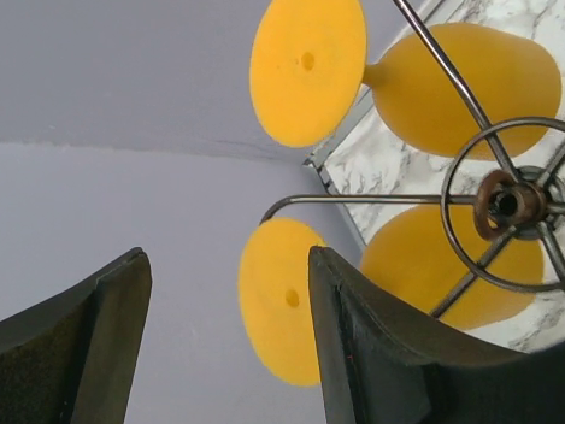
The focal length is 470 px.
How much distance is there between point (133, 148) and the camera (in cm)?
57.6

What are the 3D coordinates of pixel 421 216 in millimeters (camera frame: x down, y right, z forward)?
(2, 79, 277)

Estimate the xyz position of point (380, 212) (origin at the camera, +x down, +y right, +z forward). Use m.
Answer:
(0.001, 0.123, 0.610)

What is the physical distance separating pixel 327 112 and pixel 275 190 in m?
0.476

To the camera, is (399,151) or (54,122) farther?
(399,151)

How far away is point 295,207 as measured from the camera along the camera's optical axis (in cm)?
67.0

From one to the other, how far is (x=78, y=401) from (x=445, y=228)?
135mm

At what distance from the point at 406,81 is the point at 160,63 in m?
0.331

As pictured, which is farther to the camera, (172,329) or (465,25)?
(172,329)

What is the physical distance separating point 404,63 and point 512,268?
0.124 metres

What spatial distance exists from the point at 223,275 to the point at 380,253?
0.988ft

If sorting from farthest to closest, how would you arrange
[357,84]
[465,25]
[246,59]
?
[246,59], [465,25], [357,84]

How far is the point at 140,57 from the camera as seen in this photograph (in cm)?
47.7

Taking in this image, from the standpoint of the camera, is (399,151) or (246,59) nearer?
(246,59)

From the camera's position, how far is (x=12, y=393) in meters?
0.061

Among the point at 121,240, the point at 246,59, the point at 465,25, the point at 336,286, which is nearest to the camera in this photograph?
the point at 336,286

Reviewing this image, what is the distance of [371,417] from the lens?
0.080m

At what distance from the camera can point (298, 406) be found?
476 millimetres

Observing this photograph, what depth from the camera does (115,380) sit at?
10.8 cm

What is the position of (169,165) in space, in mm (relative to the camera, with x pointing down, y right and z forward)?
(-59, -144, 593)

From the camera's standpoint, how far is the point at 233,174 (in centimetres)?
64.8

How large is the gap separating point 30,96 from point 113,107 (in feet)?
0.286

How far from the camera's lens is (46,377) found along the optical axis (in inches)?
2.82
